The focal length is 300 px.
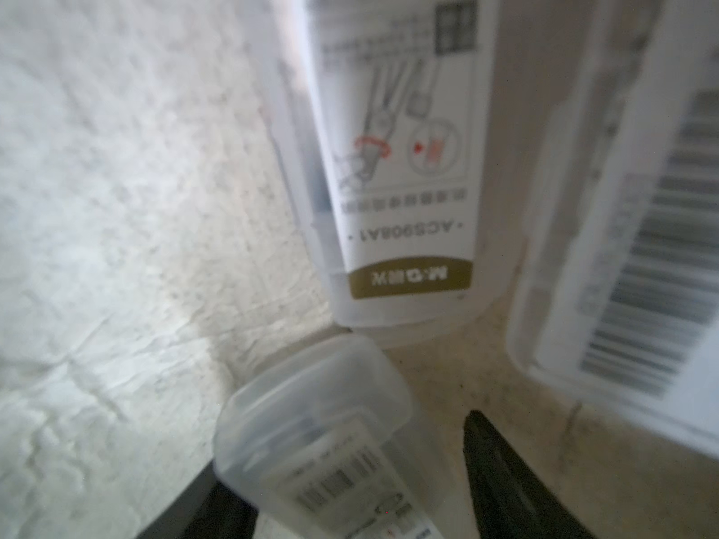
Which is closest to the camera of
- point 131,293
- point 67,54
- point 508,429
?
point 67,54

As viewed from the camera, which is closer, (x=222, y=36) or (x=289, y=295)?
(x=222, y=36)

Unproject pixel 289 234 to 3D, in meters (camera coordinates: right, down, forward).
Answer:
(-0.017, -0.008, 0.073)

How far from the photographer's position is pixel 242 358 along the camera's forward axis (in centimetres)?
8.7

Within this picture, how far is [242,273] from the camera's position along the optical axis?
0.075m

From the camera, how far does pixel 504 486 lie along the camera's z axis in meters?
0.069

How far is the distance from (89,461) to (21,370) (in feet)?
0.117

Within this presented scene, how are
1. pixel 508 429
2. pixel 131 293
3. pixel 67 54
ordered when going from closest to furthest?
pixel 67 54, pixel 131 293, pixel 508 429

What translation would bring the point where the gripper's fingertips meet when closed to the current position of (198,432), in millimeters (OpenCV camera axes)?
(-53, -2, 0)

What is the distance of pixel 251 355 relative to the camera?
88 mm

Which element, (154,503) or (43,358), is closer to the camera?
(43,358)

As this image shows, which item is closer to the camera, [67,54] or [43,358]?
[67,54]

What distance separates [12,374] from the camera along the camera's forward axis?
0.071 m

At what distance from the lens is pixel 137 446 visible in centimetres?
9.2

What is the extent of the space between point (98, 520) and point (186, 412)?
0.051 metres

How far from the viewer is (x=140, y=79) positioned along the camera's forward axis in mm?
50

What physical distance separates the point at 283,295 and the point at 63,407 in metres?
0.060

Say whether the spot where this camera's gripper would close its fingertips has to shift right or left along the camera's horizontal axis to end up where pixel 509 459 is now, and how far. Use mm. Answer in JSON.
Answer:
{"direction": "right", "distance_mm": 33}

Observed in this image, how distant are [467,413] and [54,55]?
0.120m

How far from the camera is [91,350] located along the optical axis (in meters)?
0.073

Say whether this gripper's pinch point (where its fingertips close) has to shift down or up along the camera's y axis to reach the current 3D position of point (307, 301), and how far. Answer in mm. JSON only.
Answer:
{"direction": "up", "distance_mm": 41}

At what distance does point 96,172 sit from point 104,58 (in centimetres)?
1.8

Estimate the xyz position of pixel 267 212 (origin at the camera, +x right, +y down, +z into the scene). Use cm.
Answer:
(-2.0, -1.2, 6.8)

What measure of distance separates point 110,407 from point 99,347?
0.020 metres

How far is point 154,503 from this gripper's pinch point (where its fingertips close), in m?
0.078

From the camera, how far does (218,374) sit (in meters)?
0.088

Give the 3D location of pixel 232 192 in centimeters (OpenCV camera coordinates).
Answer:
(-2.6, -1.5, 6.3)
